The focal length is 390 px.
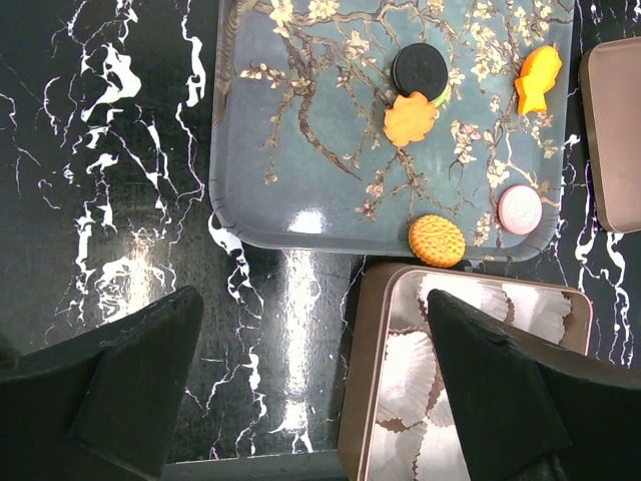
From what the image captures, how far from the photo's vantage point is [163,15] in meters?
0.28

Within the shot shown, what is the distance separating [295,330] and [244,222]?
9.6 cm

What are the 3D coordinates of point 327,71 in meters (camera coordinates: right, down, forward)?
(0.004, -0.137, 0.310)

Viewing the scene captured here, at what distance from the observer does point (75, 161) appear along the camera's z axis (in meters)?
0.27

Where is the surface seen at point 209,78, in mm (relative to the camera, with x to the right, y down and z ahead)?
(-85, -125, 294)

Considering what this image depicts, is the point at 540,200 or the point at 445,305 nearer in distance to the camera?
the point at 445,305

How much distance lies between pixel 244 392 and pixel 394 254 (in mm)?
162

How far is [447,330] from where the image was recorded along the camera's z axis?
12.7 cm

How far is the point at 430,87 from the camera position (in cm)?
30.6

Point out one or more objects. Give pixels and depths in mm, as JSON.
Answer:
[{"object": "tin", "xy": [366, 382], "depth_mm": 288}]

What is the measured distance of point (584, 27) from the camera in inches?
14.88

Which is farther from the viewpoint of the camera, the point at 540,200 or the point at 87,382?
the point at 540,200

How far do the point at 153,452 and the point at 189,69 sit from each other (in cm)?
27.0

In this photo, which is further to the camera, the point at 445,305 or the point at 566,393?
the point at 445,305

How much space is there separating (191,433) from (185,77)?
27.2cm

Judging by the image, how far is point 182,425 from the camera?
0.30 meters

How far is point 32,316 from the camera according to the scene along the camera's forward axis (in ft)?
0.89

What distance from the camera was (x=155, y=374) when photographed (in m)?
0.10
